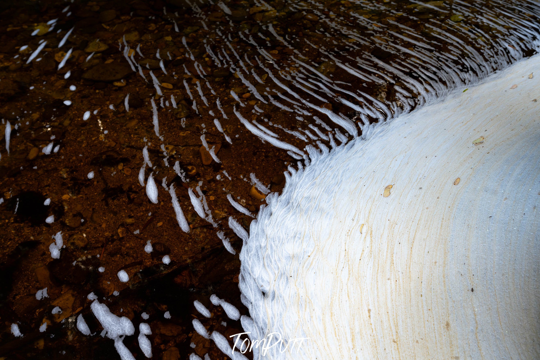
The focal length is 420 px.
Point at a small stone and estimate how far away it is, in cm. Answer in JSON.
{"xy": [107, 72], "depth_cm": 99.0}
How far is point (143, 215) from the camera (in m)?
0.76
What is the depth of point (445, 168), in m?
0.67
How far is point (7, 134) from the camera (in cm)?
88.4
